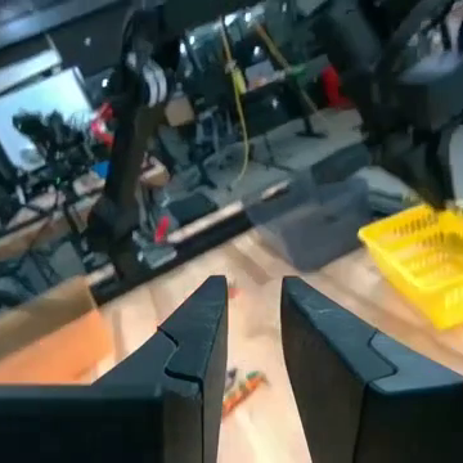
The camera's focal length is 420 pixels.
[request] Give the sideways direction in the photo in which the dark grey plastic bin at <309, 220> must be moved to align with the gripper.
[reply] left
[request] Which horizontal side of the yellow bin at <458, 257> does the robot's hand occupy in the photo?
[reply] left
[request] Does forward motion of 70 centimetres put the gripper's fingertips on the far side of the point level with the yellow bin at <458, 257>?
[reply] yep
